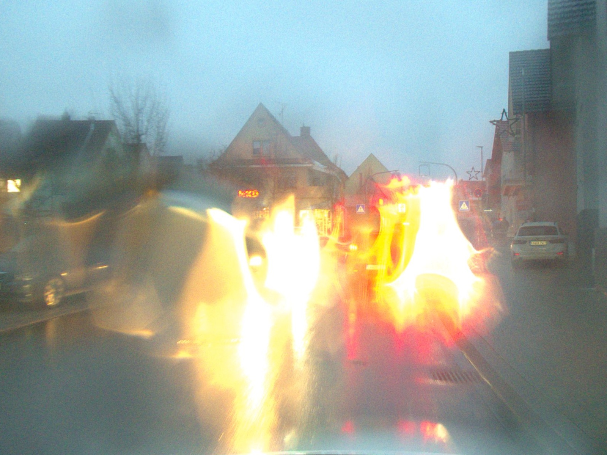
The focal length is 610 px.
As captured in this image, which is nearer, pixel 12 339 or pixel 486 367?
pixel 486 367

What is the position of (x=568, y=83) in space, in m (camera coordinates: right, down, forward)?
(11.17, -5.77, 25.49)

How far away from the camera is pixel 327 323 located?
9592mm

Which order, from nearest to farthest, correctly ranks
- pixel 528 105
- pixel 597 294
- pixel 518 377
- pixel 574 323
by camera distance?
pixel 518 377 → pixel 574 323 → pixel 597 294 → pixel 528 105

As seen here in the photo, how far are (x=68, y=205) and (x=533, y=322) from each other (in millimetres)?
50337

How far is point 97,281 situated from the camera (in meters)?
13.2

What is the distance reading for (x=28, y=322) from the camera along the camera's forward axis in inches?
442

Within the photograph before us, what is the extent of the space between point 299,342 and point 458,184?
38673 millimetres

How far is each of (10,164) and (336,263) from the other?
1136 cm

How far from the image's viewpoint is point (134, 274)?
48.7 ft

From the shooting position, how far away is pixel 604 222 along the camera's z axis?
1253cm

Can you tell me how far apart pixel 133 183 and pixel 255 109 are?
1778 inches

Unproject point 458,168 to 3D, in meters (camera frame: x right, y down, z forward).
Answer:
(11.45, -4.18, 44.93)

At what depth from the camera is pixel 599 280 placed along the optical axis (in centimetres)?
1267

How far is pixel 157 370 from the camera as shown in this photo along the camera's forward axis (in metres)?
6.78

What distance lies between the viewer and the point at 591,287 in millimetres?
13444

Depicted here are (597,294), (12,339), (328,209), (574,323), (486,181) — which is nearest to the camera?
(574,323)

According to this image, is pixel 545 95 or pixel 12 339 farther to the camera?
pixel 545 95

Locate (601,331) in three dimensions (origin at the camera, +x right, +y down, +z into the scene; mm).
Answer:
(3917, 1308, 7935)

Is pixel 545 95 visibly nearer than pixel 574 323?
No

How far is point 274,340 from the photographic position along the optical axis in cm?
834

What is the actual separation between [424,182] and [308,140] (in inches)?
1140

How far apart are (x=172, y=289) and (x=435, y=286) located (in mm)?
8244
